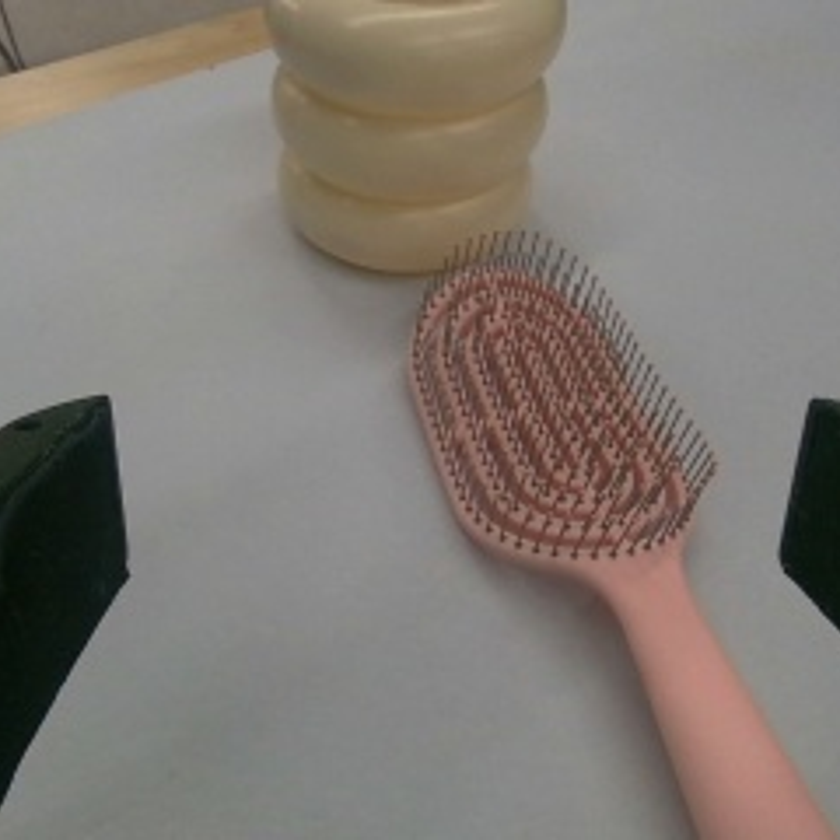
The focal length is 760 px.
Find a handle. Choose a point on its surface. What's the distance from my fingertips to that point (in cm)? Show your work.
Where the fingertips would meet: at (442, 434), depth ≈ 11.2 cm
Handle: at (747, 796), depth ≈ 15.9 cm
Ahead = object depth − fingertip depth = 15.9 − 11.2 = 4.7 cm
Right of the fingertips ≈ 6.9 cm
Down from the fingertips ≈ 7.7 cm
Total distance = √(ahead² + right² + down²) = √(4.7² + 6.9² + 7.7²) = 11.4 cm
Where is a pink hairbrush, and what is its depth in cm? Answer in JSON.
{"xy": [572, 456], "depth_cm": 23.1}
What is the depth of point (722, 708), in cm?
17.2
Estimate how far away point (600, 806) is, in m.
0.18
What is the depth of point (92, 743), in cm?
18.8
